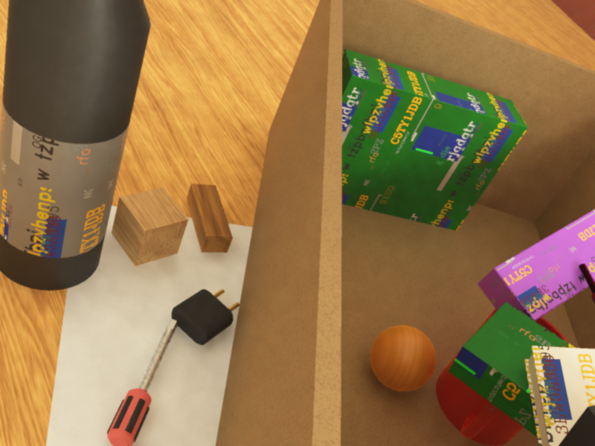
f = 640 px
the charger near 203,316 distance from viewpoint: 54.1 cm
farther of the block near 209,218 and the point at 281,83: the point at 281,83
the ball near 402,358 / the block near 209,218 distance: 23.0 cm
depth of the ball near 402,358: 54.1 cm
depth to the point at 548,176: 83.5 cm
